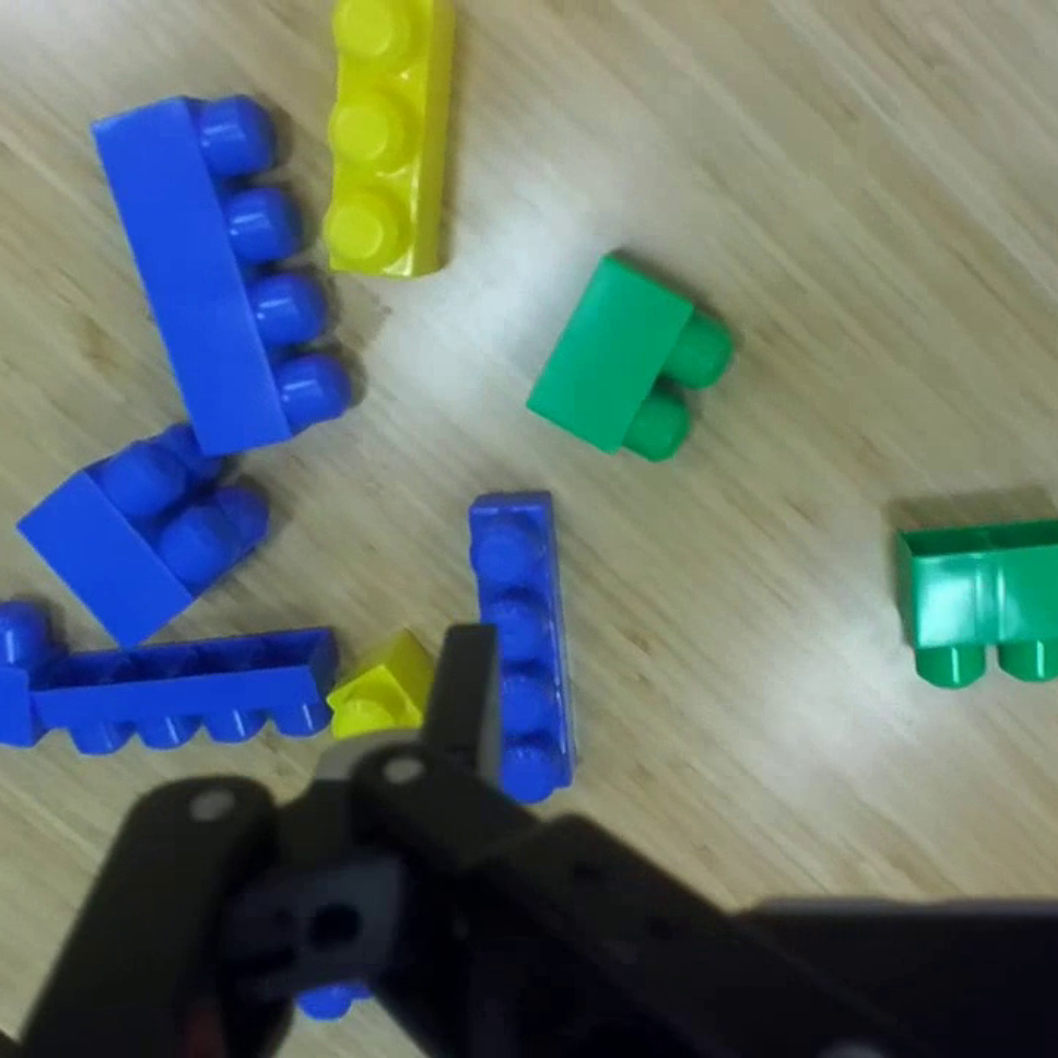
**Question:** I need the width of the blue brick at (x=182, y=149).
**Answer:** Approx. 6.0cm.

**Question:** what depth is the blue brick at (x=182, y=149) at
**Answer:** Approx. 38.3cm.

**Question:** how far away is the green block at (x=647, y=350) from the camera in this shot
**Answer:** Approx. 39.3cm.

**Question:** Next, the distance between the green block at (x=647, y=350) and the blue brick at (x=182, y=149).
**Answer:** Approx. 18.0cm.

